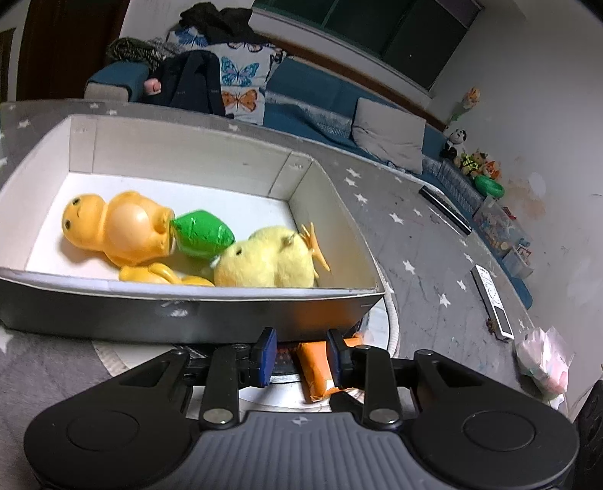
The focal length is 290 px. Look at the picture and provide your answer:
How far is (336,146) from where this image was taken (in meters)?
1.64

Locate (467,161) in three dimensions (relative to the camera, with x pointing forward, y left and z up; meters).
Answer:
(2.057, -1.404, 0.734)

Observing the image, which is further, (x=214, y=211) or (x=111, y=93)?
(x=111, y=93)

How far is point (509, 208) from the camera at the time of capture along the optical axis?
1.76 metres

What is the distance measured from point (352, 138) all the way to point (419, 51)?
151.9 cm

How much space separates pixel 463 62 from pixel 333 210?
304.0 cm

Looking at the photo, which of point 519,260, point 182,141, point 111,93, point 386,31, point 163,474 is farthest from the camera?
point 386,31

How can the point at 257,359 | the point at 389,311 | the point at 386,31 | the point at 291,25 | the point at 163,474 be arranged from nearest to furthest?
the point at 163,474
the point at 257,359
the point at 389,311
the point at 291,25
the point at 386,31

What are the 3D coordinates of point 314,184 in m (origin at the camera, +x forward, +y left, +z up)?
(0.310, -0.015, 0.067)

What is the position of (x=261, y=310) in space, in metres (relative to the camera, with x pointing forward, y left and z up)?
(0.163, 0.024, -0.038)

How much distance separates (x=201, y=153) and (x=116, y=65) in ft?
3.85

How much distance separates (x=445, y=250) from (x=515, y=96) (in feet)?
7.64

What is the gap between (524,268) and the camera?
1.44 m

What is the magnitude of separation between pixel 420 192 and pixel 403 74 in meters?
2.39

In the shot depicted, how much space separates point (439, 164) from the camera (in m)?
2.15

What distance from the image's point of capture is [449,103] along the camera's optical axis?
2.29 m

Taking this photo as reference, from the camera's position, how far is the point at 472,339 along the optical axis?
319 millimetres

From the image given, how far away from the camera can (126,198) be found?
17.5 cm

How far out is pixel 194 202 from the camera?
10.97 inches

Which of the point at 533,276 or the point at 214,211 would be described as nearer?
the point at 214,211

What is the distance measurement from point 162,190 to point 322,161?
0.31m

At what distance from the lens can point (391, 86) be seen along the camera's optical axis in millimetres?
2300

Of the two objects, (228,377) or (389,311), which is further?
(389,311)
